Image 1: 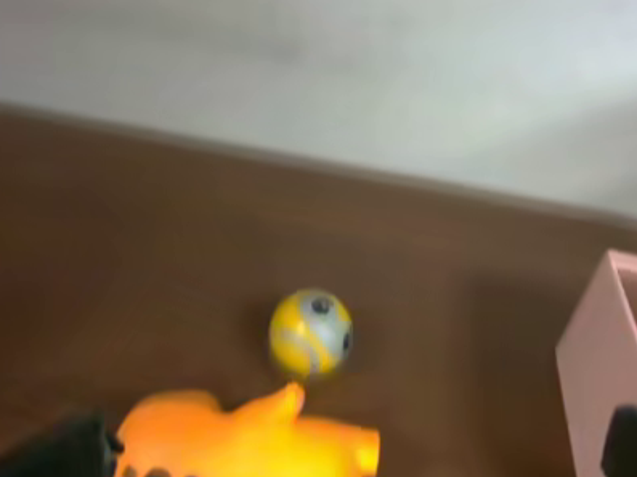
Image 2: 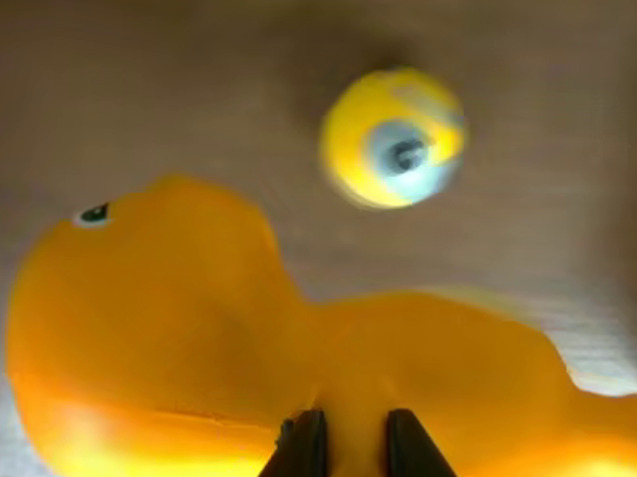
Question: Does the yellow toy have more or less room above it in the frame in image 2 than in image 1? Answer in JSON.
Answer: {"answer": "less"}

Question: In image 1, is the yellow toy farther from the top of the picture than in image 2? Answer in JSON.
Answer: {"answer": "yes"}

